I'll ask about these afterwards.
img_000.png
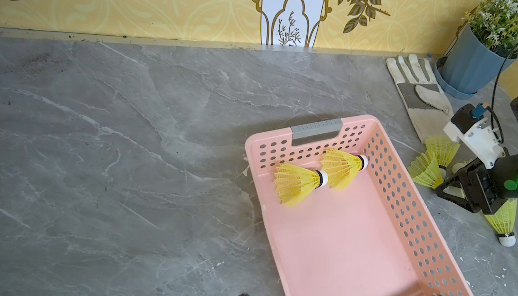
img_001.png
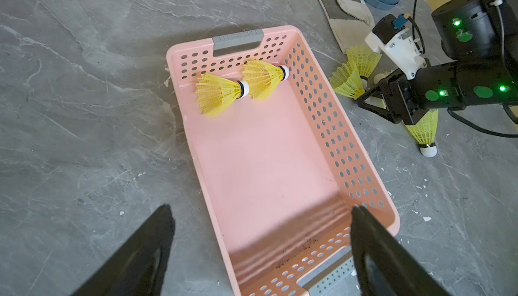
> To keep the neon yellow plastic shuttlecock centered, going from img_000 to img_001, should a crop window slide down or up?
Up.
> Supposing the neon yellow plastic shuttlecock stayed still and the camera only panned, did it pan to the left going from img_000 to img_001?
No.
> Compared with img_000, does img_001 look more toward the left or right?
Right.
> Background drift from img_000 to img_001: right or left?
Left.
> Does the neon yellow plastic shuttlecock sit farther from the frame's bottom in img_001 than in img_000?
Yes.
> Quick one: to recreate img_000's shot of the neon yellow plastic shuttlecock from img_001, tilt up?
Yes.
